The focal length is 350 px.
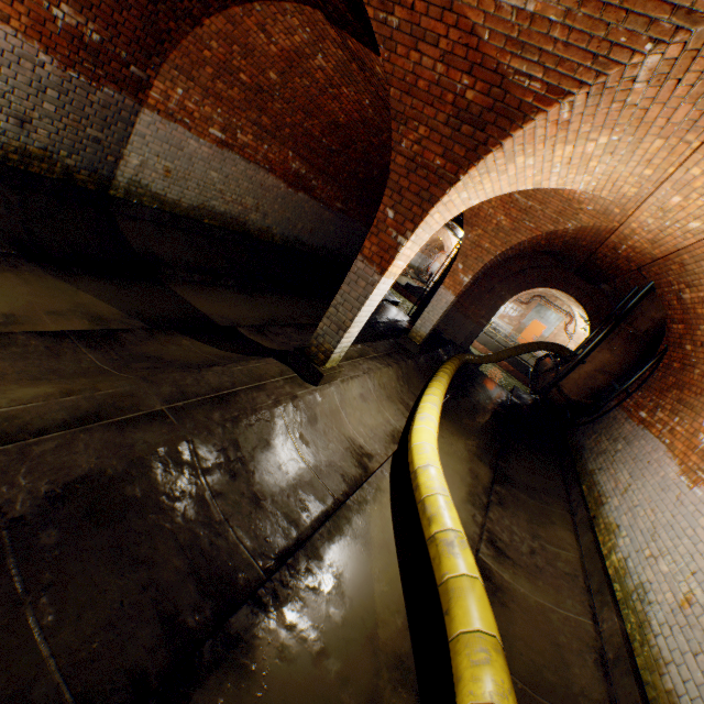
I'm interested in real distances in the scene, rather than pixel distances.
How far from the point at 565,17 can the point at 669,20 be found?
64 cm

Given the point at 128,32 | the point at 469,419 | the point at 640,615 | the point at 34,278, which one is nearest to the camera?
the point at 640,615

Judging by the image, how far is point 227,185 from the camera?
7.86m

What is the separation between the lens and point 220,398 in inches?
147

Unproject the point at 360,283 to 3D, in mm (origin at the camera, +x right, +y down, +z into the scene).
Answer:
(110, -919, 4707)

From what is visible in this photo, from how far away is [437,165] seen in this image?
12.7 ft

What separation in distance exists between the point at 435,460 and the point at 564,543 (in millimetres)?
2774

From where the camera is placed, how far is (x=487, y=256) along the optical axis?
8398mm

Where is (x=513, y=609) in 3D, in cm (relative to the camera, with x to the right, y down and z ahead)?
(182, 291, 397)

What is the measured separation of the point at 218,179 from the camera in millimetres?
7613

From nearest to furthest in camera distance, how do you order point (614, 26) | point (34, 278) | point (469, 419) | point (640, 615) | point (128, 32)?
point (614, 26), point (640, 615), point (34, 278), point (128, 32), point (469, 419)

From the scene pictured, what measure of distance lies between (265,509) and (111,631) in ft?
4.55

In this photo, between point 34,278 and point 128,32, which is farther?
point 128,32

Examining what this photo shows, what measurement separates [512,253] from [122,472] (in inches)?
358

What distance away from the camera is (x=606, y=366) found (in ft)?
25.9

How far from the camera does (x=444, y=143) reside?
372 cm

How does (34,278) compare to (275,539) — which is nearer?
(275,539)

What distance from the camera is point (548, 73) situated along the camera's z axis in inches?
110

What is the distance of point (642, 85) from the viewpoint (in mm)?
2625

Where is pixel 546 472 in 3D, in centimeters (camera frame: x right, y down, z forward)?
(435, 270, 788)

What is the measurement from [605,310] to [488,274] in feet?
12.7

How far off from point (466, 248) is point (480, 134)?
5.41 m

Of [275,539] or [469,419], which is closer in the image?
[275,539]
